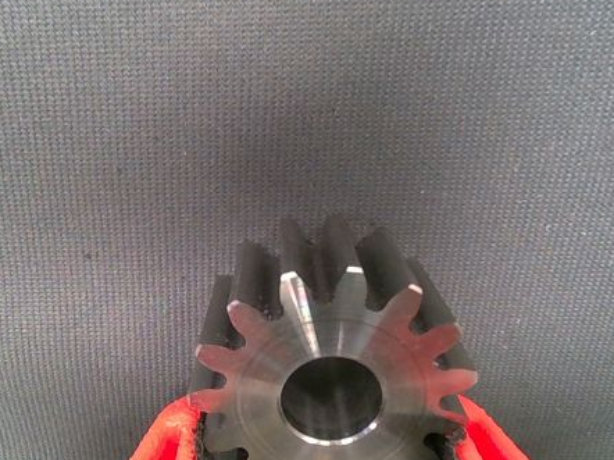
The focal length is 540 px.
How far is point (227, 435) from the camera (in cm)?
8.0
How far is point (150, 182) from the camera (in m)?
0.091
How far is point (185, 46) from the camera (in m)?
0.083
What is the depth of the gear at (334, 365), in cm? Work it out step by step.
True size ≈ 3.8 cm
Edges: (206, 328), (451, 400)
Size in the image = √((451 - 206)² + (400 - 328)²) = 255 px
Depth = focal length × true size / size in the image = 540 × 3.8 / 255 = 8.0 cm
